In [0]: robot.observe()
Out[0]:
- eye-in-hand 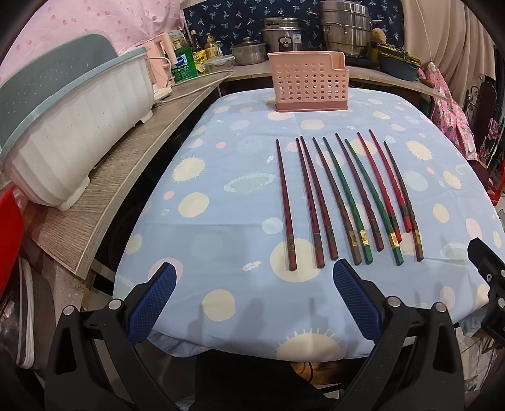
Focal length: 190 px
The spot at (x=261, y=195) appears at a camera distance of 26.2 cm.
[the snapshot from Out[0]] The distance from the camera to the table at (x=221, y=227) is 23.9 cm.
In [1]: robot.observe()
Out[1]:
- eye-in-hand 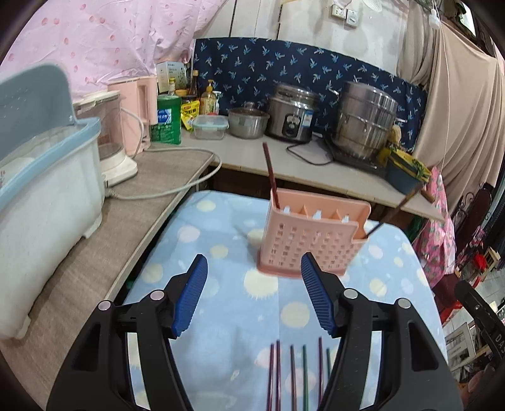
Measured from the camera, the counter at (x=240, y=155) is 66.4 cm away.
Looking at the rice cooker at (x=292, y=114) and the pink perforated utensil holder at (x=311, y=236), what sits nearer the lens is the pink perforated utensil holder.
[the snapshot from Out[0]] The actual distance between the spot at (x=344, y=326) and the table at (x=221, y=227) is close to 18.1 cm.
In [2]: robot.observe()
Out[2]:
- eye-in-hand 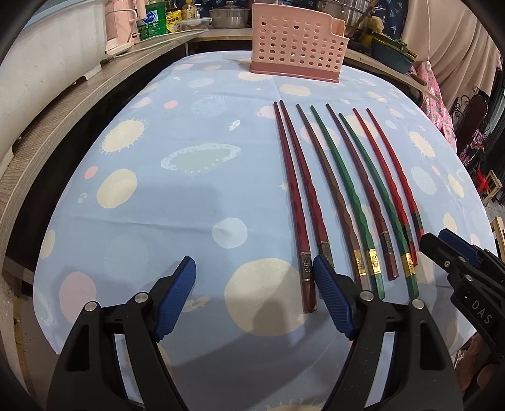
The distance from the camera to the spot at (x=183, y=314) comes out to 10.2 cm.
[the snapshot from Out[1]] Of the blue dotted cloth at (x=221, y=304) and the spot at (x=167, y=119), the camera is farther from the spot at (x=167, y=119).
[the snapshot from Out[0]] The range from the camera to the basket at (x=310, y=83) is 36.1 cm.
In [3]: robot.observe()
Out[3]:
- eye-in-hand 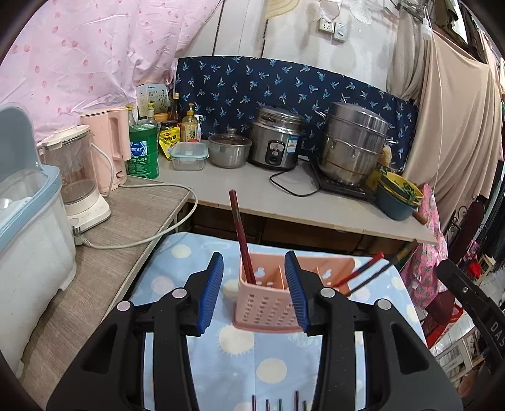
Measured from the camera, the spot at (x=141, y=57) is 56.5 cm away.
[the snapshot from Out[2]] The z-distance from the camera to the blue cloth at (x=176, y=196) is 14.8 cm.
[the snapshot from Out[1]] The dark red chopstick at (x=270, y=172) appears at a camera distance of 29.1 cm.
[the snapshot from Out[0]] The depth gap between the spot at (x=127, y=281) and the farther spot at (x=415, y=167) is 4.2 cm.
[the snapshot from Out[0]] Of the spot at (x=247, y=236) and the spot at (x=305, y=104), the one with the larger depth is the spot at (x=305, y=104).
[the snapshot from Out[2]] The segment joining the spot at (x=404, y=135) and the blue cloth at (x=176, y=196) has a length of 33.6 cm.
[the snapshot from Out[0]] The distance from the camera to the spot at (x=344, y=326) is 14.0 cm.
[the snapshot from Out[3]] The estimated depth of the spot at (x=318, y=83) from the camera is 83.0 cm.
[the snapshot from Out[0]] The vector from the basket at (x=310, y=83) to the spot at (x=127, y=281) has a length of 50.1 cm.
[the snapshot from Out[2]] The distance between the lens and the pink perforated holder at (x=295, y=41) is 24.9 cm.
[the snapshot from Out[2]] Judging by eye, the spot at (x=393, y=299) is 10.6 cm from the camera.
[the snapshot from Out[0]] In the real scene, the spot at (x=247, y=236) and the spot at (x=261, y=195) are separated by 6.5 cm, point to point.
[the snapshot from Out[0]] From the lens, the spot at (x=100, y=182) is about 25.3 cm away.
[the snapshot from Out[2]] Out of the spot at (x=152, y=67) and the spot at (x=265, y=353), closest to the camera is the spot at (x=265, y=353).
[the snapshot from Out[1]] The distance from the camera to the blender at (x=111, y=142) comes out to 42.2 cm.
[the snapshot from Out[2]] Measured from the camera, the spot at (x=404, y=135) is 22.9 cm away.
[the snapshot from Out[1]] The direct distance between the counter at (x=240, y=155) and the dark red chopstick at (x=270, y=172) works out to 40.0 cm.
